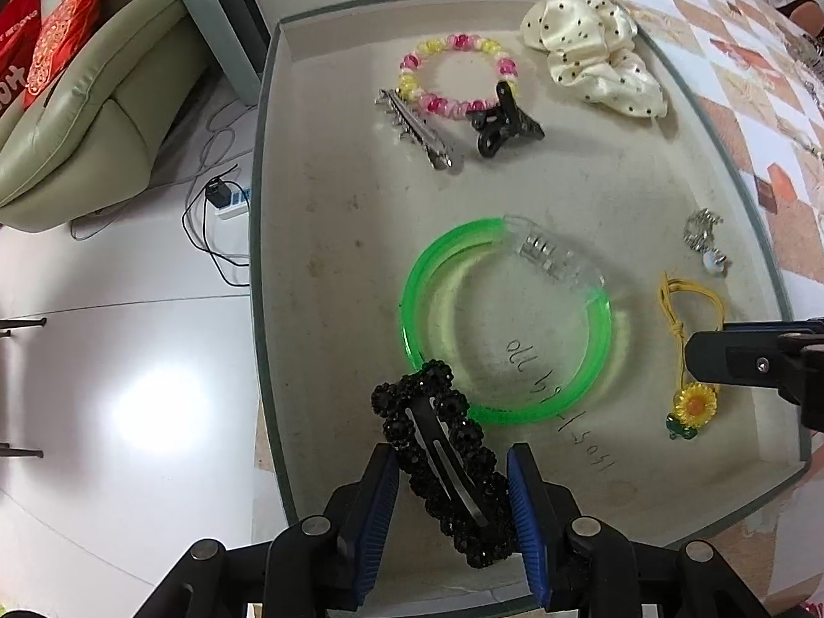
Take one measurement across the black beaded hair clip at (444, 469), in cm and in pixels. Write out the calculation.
Real size ≈ 2.9 cm
Endpoints: (410, 487), (488, 448)
Size in pixels = √((488 − 410)² + (487 − 448)²) = 87 px
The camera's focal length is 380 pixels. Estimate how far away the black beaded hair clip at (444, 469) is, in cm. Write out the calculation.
Distance = focal length × real size / size in pixels = 380 × 2.9 / 87 = 12.7 cm
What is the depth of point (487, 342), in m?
0.14
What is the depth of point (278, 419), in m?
0.11
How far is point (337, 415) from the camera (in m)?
0.14
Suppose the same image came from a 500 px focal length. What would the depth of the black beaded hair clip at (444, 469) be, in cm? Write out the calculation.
Distance = focal length × real size / size in pixels = 500 × 2.9 / 87 = 16.7 cm
